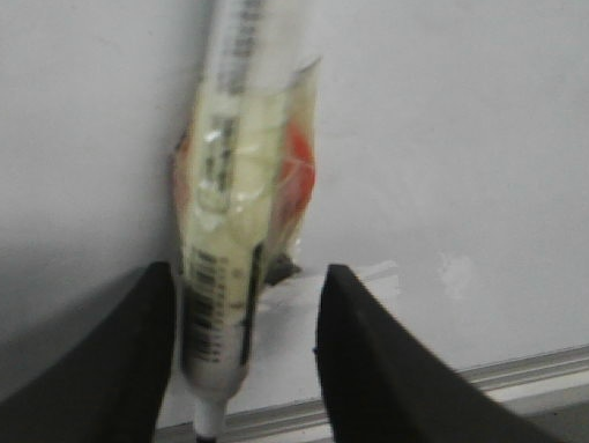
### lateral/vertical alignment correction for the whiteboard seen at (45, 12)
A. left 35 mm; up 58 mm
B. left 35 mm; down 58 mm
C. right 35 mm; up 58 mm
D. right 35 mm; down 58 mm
A

